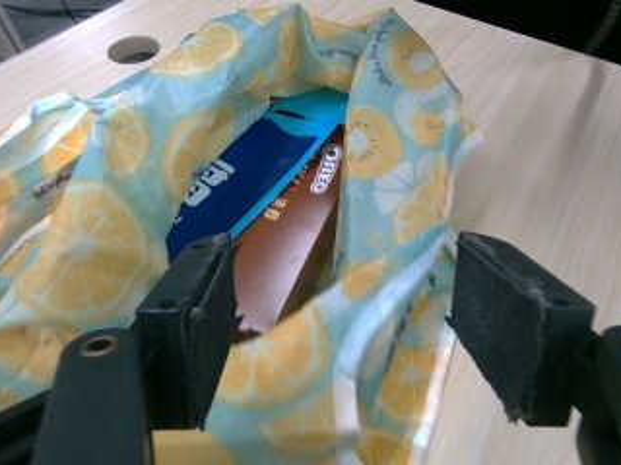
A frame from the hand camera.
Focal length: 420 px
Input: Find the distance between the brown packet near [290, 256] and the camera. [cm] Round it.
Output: 21 centimetres.
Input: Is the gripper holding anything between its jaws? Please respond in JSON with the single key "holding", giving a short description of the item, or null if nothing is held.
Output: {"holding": null}
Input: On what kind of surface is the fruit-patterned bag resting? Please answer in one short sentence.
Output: The bag is resting on a light-coloured table or desk with a wood-grain finish.
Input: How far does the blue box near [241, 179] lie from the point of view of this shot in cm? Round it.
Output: 24 centimetres.
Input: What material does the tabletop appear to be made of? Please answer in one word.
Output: Wood
